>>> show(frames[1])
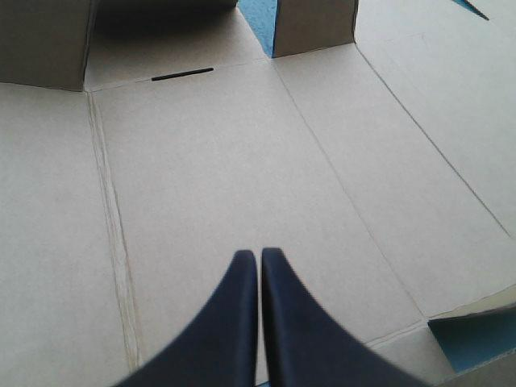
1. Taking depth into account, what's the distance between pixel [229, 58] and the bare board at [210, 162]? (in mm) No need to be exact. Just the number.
141
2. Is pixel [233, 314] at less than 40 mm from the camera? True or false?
False
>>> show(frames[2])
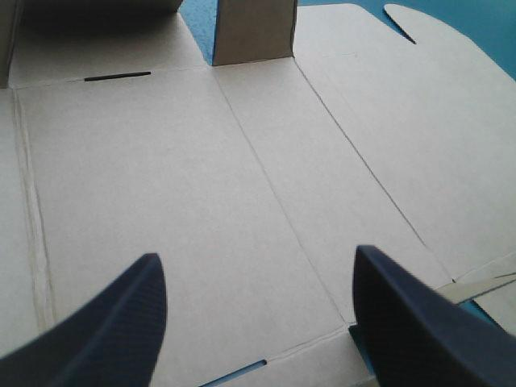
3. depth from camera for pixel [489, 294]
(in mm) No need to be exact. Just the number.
309
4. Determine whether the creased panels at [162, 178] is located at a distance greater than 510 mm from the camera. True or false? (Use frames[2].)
False
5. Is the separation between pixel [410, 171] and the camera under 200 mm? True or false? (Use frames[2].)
False
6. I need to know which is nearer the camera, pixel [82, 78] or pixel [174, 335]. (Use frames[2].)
pixel [174, 335]
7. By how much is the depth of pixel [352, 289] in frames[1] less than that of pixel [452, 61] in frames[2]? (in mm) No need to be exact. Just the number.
253
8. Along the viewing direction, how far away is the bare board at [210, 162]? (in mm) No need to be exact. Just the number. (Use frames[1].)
328
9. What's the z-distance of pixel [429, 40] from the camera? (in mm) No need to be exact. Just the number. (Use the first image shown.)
457
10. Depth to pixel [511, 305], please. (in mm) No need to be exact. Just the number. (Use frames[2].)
307
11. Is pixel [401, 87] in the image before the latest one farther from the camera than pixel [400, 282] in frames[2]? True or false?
True
